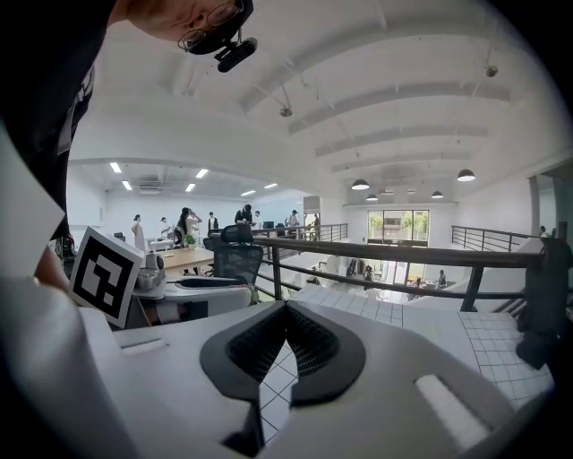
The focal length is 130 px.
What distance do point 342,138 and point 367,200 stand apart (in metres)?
3.191

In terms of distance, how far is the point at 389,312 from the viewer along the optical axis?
464 mm

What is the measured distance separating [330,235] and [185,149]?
18.168ft

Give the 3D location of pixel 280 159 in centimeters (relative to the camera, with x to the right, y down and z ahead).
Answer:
(-14.8, -188.3, 323.9)

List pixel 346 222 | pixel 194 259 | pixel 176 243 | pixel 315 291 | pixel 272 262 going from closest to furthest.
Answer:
pixel 315 291
pixel 272 262
pixel 194 259
pixel 176 243
pixel 346 222

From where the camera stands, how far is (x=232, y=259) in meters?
1.173

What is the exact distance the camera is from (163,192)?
448.2 centimetres

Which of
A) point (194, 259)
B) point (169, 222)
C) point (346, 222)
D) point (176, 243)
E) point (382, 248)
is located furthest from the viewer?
point (346, 222)

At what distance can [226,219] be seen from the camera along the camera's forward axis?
6106 millimetres

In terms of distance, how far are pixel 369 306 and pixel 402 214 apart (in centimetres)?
648.3

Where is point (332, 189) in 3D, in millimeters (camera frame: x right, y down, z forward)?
(1958, -1801, 5425)

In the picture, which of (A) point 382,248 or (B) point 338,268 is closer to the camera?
(A) point 382,248

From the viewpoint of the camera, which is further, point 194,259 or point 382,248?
point 194,259

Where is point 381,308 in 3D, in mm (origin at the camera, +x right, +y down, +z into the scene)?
(444, 357, 502)

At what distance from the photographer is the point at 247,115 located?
2.260 meters

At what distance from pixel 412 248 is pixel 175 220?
22.747 ft

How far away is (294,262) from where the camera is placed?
3.903m

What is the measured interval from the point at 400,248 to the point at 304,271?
26.39 inches

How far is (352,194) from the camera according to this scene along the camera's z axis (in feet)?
19.307

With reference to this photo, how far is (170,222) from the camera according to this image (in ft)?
15.461

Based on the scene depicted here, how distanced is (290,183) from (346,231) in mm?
4126

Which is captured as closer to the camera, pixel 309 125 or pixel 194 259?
pixel 194 259

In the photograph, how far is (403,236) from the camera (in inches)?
195.82
